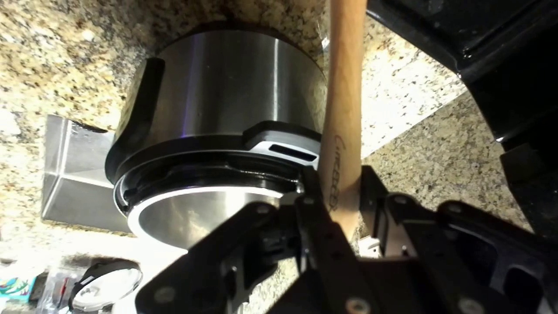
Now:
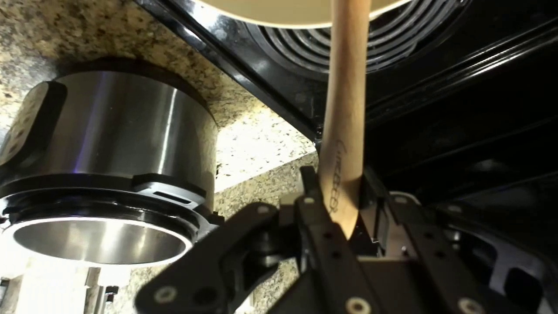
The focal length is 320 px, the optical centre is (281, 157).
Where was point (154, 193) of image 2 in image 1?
[270, 149]
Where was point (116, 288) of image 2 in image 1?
hidden
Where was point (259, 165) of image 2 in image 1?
[381, 133]
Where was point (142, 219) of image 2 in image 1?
[263, 186]
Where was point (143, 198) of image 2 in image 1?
[258, 160]
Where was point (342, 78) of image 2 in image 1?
moved
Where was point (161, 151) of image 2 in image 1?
[270, 103]
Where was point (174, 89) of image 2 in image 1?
[272, 38]
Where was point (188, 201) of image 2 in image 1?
[313, 157]
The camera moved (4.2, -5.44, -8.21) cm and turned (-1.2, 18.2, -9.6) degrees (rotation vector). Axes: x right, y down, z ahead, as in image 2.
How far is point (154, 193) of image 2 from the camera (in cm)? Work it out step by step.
Same point in image 1: (270, 149)
Lens distortion: small
With the camera's turn undone = (270, 149) rotated by (1.2, -18.2, 9.6) degrees = (166, 131)
Shift in y = 131 - 193 = -62 px
Pixels from centre = 131 - 157 = -26 px
Depth = (focal length × move down - pixels from centre × move ahead) / shift = (320 × (-5.44) - (-26) × (-8.21)) / (-62) = (-1740.8 - 213.46) / (-62) = -1954.26 / (-62) = 31.5 cm
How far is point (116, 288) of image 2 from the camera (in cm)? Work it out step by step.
Same point in image 1: hidden, so can't triangulate
Estimated depth ≈ 71.5 cm
